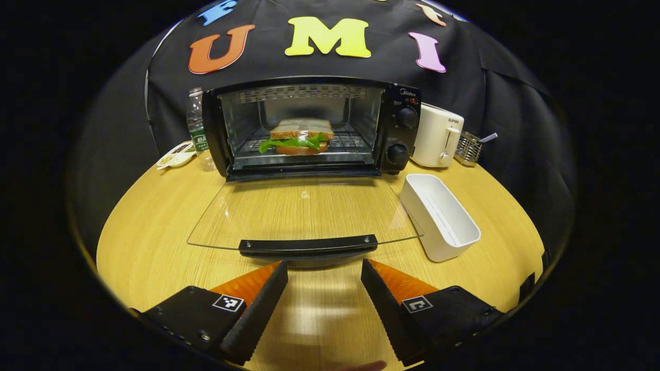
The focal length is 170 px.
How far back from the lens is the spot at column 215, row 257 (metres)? 0.162 m
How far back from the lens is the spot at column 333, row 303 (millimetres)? 131 mm
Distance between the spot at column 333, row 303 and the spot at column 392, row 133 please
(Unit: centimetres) 26.7 cm
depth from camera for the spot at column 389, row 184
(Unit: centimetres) 29.5 cm
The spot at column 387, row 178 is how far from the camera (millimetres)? 314 mm
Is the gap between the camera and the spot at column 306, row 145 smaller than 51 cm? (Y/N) Y
